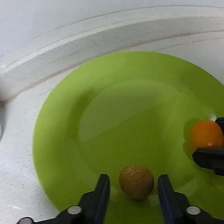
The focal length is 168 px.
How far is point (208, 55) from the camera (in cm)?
25.0
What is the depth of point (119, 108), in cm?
17.8
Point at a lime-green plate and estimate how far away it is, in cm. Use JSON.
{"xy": [136, 104], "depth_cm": 18.1}
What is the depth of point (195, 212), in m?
0.07
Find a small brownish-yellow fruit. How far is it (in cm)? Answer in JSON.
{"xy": [136, 182], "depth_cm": 11.4}
